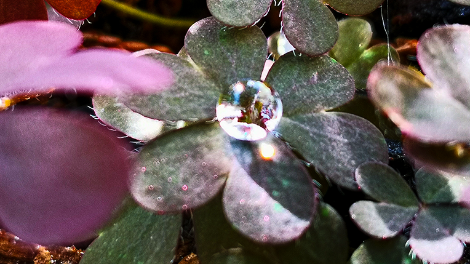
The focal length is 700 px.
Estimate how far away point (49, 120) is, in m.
0.030
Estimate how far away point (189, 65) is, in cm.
3.5
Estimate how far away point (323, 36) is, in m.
0.035
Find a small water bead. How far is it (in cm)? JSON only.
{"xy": [248, 111], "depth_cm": 3.4}
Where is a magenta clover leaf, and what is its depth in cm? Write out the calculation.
Pixel: (227, 158)
Opposite edges: (99, 116), (386, 151)
Apparent size = √((386 − 99)² + (151 − 116)²) = 289 px
Actual size ≈ 1.4 cm
Distance = focal length × actual size ÷ apparent size = 700 × 1.4 ÷ 289 = 3.4 cm
